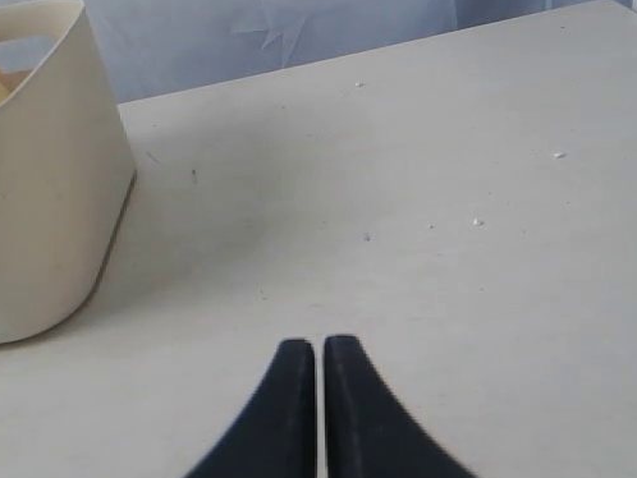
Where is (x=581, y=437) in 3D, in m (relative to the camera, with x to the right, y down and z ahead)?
(0.121, 0.091, 0.298)

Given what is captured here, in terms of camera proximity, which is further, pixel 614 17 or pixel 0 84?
pixel 614 17

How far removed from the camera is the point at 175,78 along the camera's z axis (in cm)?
77.5

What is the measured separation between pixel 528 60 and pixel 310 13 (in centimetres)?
27.3

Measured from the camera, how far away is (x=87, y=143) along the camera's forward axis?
0.432 m

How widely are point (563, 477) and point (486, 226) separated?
177 millimetres

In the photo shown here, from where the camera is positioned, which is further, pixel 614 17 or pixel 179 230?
pixel 614 17

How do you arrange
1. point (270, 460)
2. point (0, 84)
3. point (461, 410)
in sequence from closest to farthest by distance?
point (270, 460) < point (461, 410) < point (0, 84)

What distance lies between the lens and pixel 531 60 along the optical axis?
0.595 meters

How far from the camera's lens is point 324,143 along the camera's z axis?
0.538 metres

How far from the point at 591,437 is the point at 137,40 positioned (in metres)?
0.649

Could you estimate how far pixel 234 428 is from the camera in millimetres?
87

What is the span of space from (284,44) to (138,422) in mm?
540

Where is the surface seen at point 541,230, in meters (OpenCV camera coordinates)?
(0.144, -0.006, 0.411)

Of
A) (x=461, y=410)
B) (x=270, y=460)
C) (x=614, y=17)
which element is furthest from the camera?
(x=614, y=17)

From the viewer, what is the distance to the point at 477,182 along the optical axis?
0.461 meters

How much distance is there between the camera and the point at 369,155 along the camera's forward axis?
513 mm

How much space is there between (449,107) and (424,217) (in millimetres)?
156

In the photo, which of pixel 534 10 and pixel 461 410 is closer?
pixel 461 410

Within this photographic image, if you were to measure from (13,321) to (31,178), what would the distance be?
0.091 metres

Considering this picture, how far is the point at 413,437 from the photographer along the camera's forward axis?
0.273 feet

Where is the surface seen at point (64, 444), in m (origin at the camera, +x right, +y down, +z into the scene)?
(-0.134, 0.108, 0.339)

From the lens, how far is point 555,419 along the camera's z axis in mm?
307
